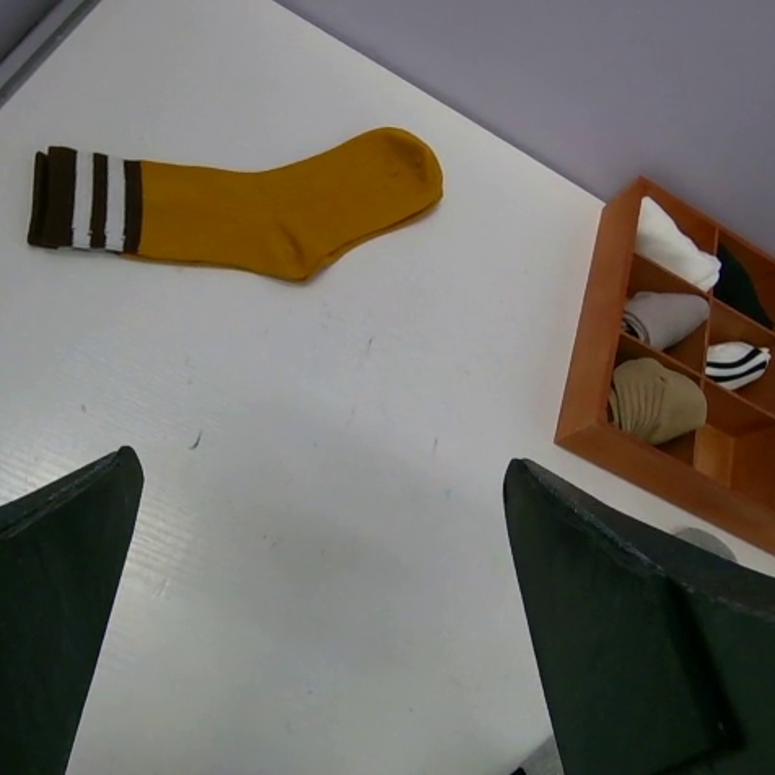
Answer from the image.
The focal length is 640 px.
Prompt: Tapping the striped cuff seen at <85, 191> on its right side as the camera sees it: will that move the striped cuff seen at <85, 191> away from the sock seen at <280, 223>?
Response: yes

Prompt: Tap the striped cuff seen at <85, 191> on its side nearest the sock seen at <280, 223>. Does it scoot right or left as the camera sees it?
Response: left

